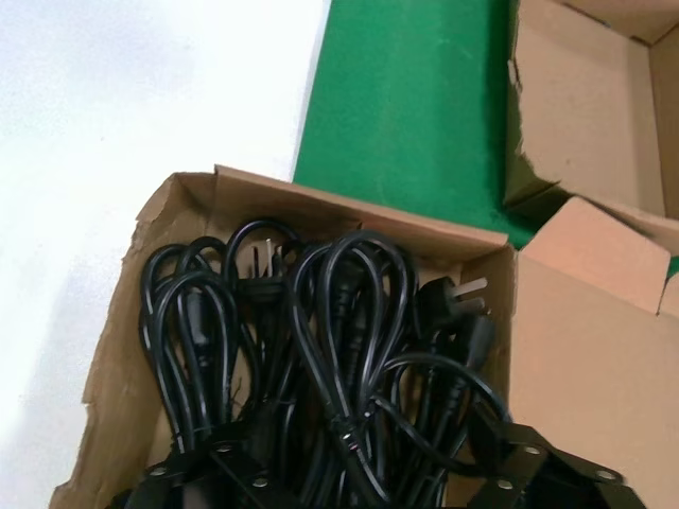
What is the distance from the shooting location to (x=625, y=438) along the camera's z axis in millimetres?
289

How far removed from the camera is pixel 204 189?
22.7 centimetres

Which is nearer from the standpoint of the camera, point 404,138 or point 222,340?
point 222,340

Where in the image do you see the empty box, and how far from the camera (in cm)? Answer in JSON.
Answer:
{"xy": [594, 95], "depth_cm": 39.2}

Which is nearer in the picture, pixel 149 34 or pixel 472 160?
pixel 149 34

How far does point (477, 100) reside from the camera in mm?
348

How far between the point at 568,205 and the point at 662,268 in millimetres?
129

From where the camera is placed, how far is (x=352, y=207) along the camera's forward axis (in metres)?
0.23

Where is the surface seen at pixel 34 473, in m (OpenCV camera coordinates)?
(-0.154, 0.109, 0.207)

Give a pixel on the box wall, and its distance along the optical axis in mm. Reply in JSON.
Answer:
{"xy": [150, 227], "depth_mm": 214}

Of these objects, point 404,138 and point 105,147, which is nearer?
point 105,147

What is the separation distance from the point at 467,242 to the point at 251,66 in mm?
194

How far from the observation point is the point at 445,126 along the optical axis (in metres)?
0.33

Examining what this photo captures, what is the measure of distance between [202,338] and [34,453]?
0.332ft

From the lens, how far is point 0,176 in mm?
232

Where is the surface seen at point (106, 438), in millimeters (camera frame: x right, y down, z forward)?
(-111, 86, 194)

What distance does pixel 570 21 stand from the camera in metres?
0.41

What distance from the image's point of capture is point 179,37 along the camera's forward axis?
284mm

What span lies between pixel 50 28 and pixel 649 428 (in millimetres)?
495
